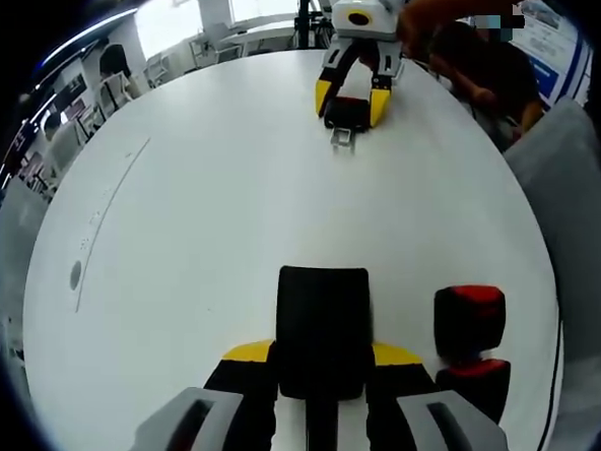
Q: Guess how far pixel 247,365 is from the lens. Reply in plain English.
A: It's 7.7 centimetres away.
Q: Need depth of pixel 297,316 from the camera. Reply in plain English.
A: About 9.6 centimetres.
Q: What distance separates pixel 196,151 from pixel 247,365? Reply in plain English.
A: Close to 24.2 centimetres.
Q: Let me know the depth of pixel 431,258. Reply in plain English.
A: 13.9 centimetres from the camera.
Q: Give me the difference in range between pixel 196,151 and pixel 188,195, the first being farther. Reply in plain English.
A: I'd say 3.9 centimetres.
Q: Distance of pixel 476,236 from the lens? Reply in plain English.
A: 14.3 centimetres or so.
